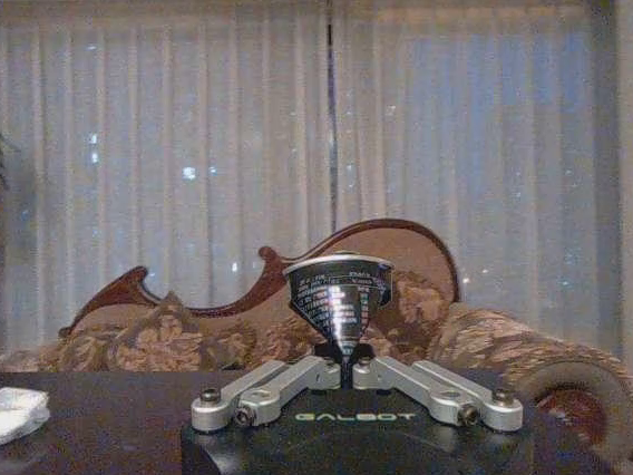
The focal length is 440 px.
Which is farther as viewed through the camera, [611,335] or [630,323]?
[611,335]

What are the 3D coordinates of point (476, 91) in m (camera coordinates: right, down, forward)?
(0.929, -0.846, 2.540)

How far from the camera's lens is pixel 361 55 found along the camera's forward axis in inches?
100.89

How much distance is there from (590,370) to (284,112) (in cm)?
202.7

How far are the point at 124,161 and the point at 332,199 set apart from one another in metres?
1.227

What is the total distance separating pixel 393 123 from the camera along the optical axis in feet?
8.336

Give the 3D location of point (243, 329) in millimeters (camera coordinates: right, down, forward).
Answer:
(-288, 364, 1715)

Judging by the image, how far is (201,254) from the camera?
2521mm

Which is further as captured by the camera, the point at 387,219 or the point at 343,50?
the point at 343,50

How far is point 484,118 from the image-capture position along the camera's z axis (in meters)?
2.530

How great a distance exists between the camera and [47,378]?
58.2 cm

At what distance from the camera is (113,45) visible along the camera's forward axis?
2.555 metres

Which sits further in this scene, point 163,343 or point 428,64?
point 428,64

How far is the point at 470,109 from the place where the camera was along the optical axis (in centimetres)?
253.5

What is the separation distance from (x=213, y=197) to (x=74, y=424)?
7.047 feet

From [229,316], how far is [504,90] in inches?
78.93

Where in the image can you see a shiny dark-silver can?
(341,296)

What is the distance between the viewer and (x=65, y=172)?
2542 millimetres
